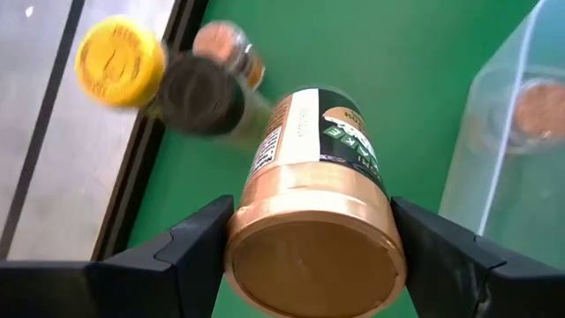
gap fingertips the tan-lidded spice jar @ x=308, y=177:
2.4 cm.
